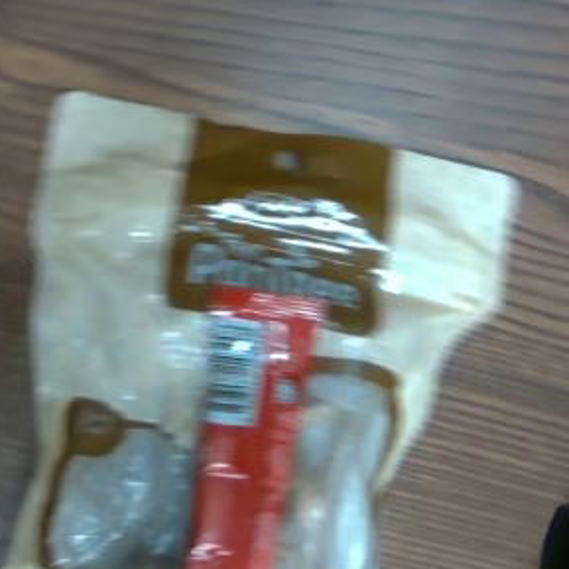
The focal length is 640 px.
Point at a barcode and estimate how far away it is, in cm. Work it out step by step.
Location: (237, 335)
Edges: (231, 424), (238, 319)
Apparent size = sqrt((238 - 231)**2 + (424 - 319)**2) = 105 px
Real size ~ 3.2 cm
Distance = focal length * real size / apparent size = 640 * 3.2 / 105 = 19.5 cm
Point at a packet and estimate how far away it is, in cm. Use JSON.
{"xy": [272, 266], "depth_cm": 20.0}
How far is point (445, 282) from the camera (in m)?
0.209
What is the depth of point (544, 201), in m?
0.218
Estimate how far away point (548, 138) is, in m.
0.213
